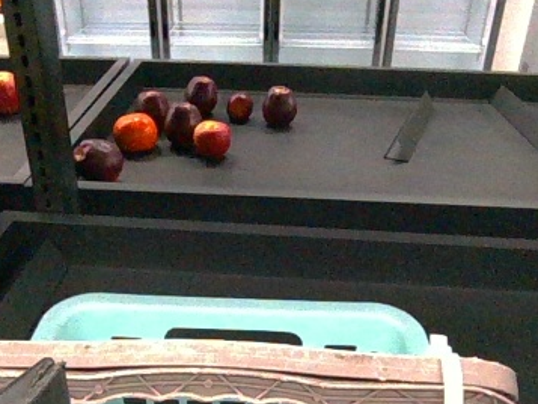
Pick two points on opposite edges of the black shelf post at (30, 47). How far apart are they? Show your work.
Actual size ~ 5.9 cm
Edge pixels: (9, 51), (58, 42)
Size in the image = sqrt((58 - 9)**2 + (51 - 42)**2) = 50 px
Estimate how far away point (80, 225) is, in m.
0.827
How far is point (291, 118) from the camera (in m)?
1.356
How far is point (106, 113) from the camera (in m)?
1.265
